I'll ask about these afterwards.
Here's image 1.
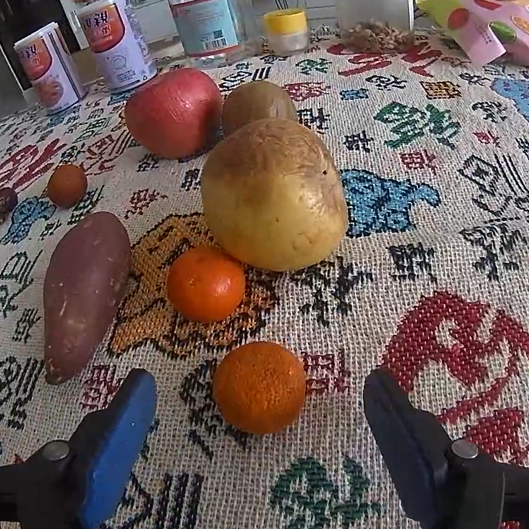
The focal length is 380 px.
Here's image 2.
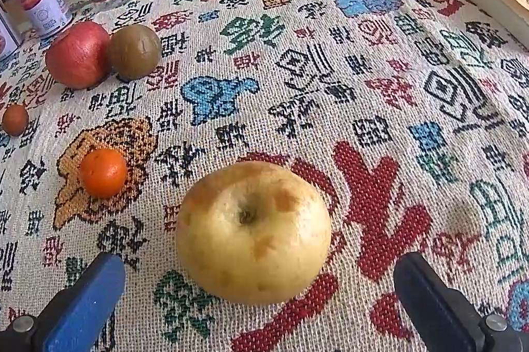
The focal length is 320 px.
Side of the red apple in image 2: left.
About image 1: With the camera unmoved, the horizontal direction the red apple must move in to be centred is right.
